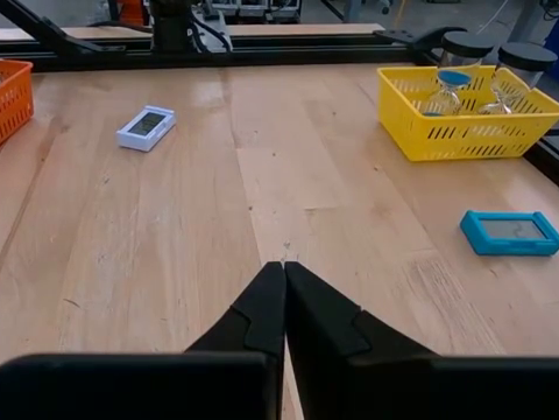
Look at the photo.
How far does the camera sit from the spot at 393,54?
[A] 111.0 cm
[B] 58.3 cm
B
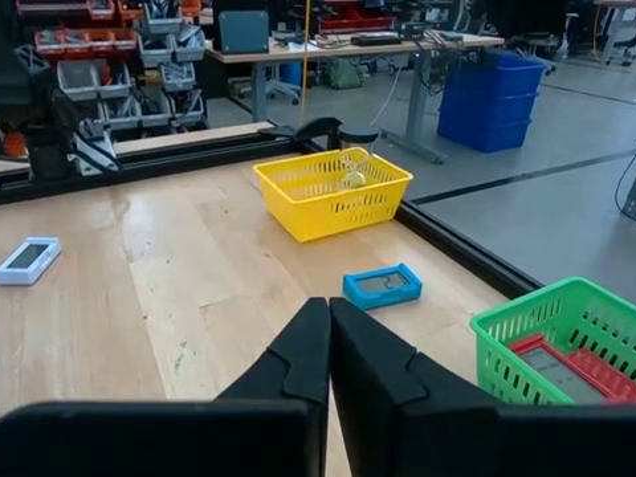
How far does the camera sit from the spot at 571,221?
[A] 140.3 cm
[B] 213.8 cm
B
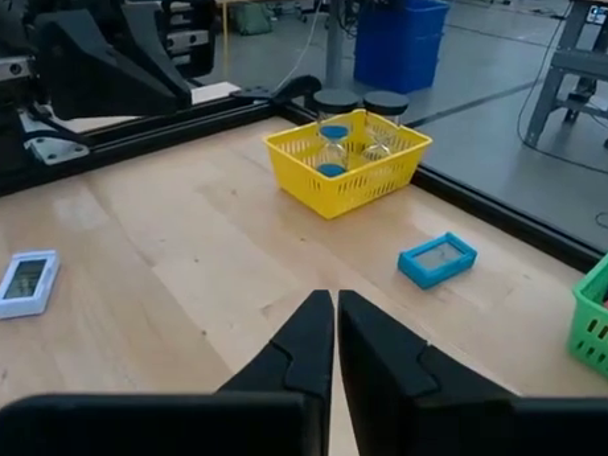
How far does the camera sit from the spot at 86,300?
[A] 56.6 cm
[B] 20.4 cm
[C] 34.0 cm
C
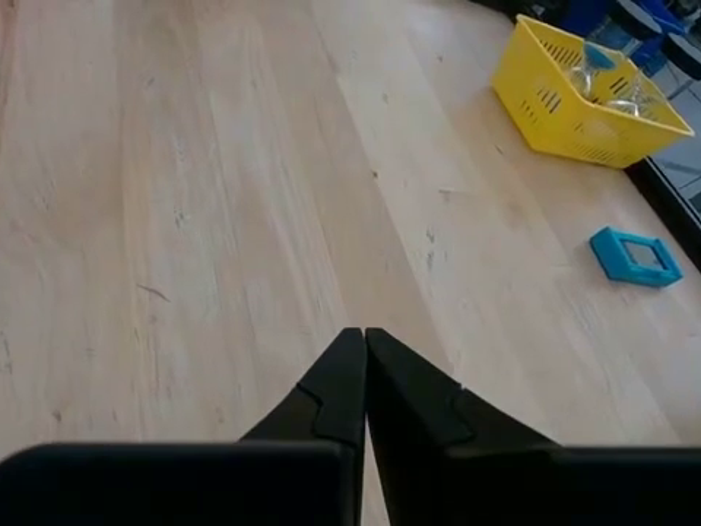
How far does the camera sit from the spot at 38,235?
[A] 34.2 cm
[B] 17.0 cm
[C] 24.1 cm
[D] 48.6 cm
B
